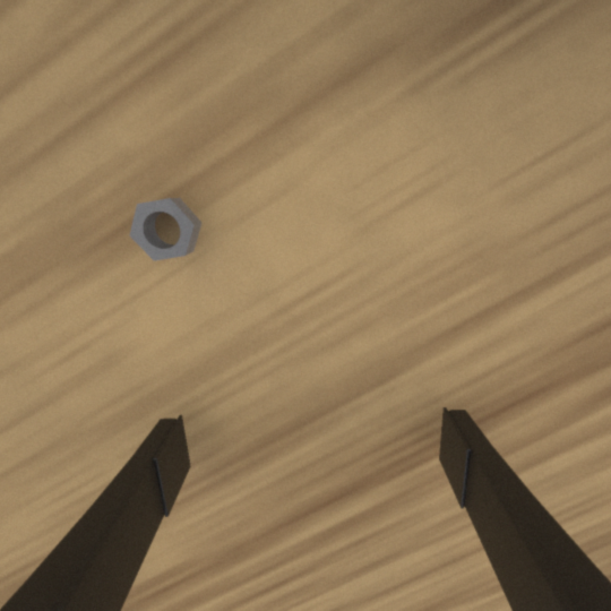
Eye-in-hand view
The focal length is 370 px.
(1) What's the left/right, up/down, in/out move that gets the jaws onto the nut? Roughly is fine.
Solution: Left: 4 cm; up: 5 cm; forward: 0 cm.
(2) up or down, tool frame, gripper line to the spot at (161, 33), how far
Roughly is fine.
Solution: Up: 10 cm.
(3) To get my fingers lined up with the spot at (269, 224), which way and how far do I move sideways? Roughly is fine.
Solution: Left: 1 cm.
(4) Lining up with the spot at (582, 31) — what's the left/right and up/down move for the gripper? Roughly is fine.
Solution: Right: 6 cm; up: 10 cm.
(5) How big is the sideways gap from the hand to the spot at (161, 33), and which way? Roughly is fine.
Solution: Left: 3 cm.
